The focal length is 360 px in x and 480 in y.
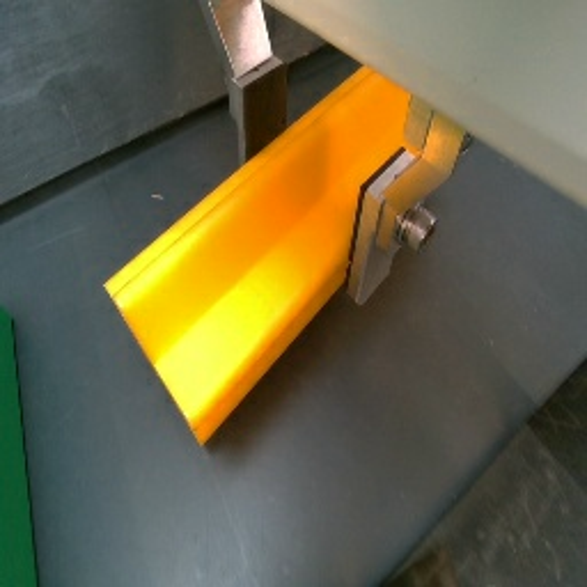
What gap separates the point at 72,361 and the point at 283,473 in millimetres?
100

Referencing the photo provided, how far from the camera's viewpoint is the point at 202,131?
0.737 ft

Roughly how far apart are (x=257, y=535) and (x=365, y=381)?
2.32 inches

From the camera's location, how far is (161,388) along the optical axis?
0.484 ft

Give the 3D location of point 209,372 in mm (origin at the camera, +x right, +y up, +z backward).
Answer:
(-22, -16, -101)

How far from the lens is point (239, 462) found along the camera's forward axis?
132 millimetres

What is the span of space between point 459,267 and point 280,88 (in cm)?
10.2

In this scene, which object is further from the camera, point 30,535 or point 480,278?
point 480,278

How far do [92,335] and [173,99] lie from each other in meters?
0.118

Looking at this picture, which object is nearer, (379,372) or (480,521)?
(480,521)

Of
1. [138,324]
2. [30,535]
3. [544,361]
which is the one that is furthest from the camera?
[544,361]

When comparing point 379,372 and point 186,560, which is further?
point 379,372

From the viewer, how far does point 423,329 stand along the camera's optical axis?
0.153 metres

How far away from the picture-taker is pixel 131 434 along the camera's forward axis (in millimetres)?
139

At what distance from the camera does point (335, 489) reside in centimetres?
12.6

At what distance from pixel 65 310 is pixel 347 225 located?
0.442ft

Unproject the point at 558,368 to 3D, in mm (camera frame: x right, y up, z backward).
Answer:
(109, -22, -142)

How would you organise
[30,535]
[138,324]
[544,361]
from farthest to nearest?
[544,361] > [30,535] > [138,324]

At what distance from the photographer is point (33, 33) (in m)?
0.189

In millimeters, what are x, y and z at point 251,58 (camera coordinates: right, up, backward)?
(-13, 63, -127)

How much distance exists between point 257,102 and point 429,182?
0.067 m

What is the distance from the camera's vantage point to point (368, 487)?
0.413ft

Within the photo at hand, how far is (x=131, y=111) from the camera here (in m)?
0.209
